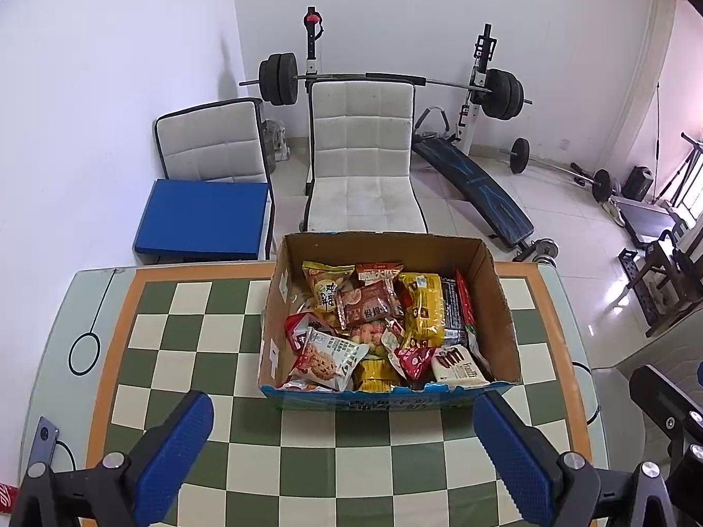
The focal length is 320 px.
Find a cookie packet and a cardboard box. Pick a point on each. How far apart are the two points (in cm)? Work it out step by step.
Cookie packet: at (326, 362), depth ≈ 45.0 cm
Cardboard box: at (438, 254), depth ≈ 53.2 cm
Difference across the image ≈ 25.4 cm
Depth difference = 53.2 - 45.0 = 8.2 cm
Straight-line distance = sqrt(difference across the image^2 + depth difference^2) = sqrt(25.4^2 + 8.2^2) = 26.7 cm
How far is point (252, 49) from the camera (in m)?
1.46
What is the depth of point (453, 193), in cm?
207.7
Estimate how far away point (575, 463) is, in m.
0.06
